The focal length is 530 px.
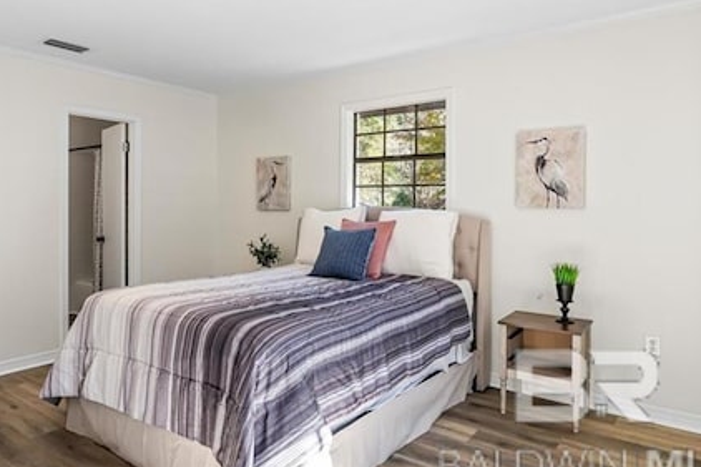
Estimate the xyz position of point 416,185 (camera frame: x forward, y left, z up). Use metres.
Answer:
(4.19, -0.51, 0.38)

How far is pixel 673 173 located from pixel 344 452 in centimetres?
236

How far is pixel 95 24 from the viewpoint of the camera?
3.19m

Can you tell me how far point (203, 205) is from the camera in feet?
17.5

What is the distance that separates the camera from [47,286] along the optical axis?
159 inches

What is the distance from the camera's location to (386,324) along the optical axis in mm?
2614

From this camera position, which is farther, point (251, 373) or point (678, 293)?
point (678, 293)

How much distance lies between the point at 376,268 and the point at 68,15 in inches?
96.8

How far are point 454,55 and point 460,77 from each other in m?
0.17

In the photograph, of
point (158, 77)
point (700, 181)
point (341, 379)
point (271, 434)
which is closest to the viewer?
point (271, 434)

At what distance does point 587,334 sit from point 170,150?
383 centimetres

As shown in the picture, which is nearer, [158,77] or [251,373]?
[251,373]

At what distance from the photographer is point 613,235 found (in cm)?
327

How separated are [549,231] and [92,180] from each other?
4868 mm

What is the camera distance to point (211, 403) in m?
2.06

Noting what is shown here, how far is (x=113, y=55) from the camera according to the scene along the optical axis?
12.7 ft

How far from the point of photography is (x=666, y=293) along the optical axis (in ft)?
10.3

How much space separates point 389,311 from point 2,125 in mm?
3151

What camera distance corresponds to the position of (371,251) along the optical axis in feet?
11.4

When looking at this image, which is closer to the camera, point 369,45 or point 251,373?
point 251,373

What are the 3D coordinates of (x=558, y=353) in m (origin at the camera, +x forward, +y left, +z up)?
(3.30, -1.24, -0.71)

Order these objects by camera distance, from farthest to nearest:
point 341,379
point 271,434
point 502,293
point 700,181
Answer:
point 502,293
point 700,181
point 341,379
point 271,434

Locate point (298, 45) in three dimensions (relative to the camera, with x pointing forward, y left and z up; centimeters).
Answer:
(373, 38, 135)
